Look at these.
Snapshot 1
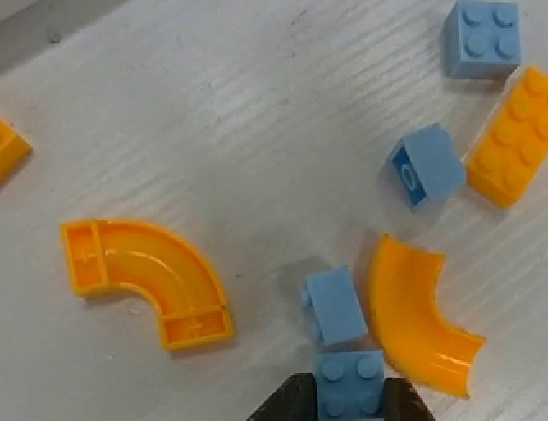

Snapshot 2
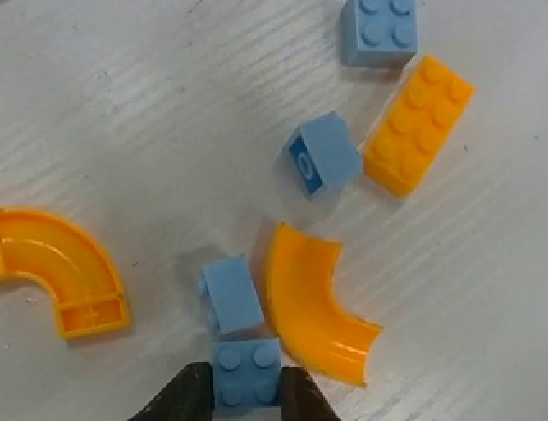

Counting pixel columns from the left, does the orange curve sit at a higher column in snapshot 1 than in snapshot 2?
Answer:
yes
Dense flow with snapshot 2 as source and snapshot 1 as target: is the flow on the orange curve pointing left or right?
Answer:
right
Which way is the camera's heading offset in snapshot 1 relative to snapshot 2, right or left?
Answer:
left
